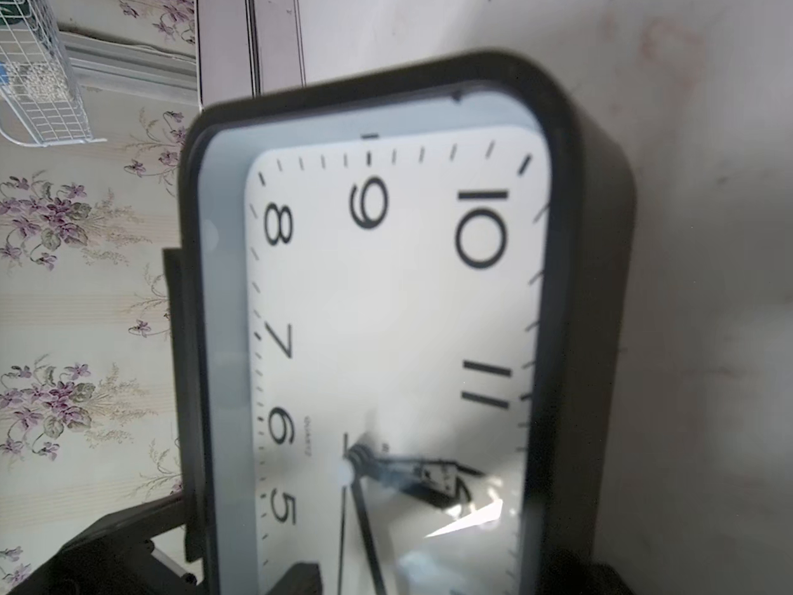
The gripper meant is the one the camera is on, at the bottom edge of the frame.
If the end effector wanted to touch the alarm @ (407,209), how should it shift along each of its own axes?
Left by 0.008 meters, up by 0.072 meters, forward by 0.024 meters
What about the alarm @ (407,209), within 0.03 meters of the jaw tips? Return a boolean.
False
